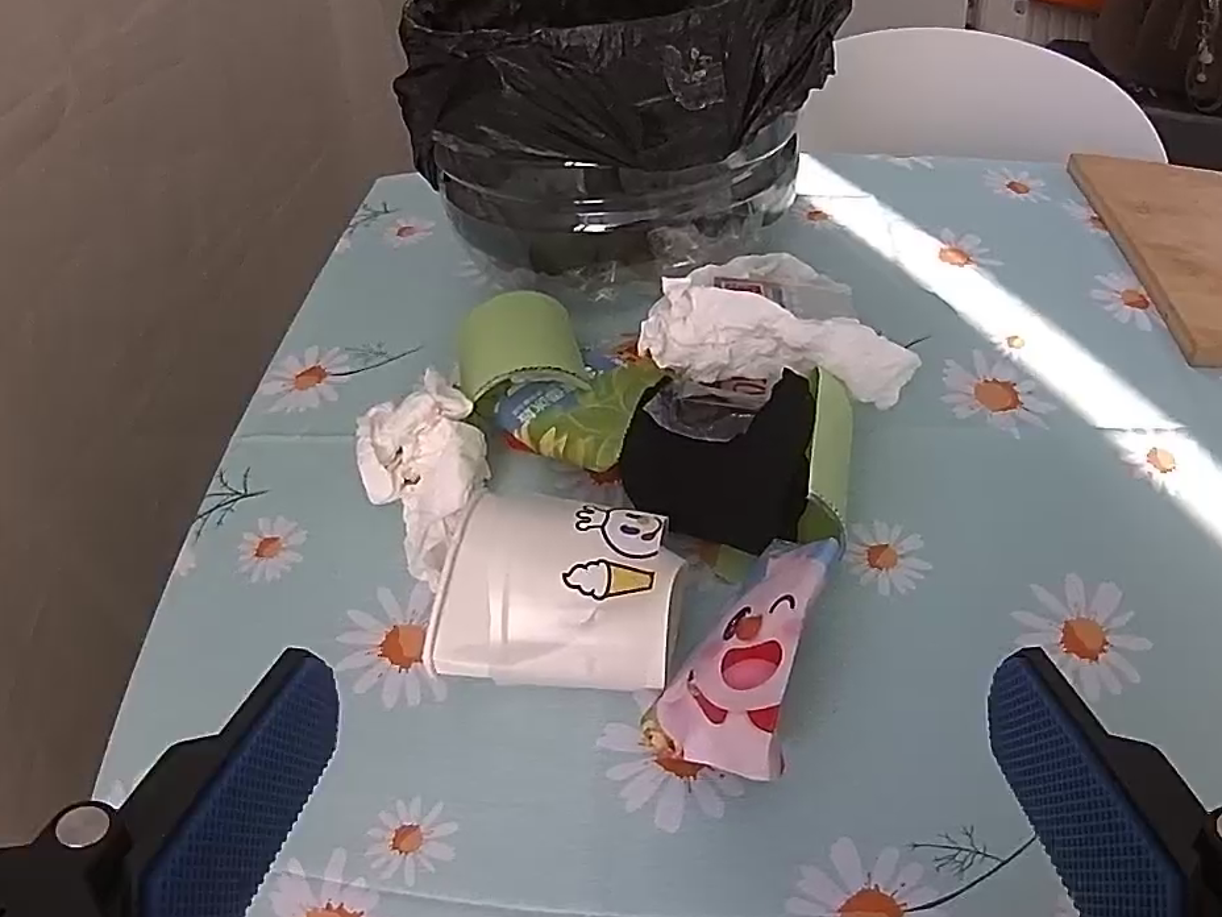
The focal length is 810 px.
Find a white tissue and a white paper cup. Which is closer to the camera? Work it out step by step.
White tissue: at (709, 330), depth ≈ 36.4 cm
White paper cup: at (555, 592), depth ≈ 27.6 cm
Compare the depths: 27.6 < 36.4
Answer: white paper cup
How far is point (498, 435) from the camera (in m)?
0.419
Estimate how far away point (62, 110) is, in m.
0.470
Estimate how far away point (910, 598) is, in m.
0.339
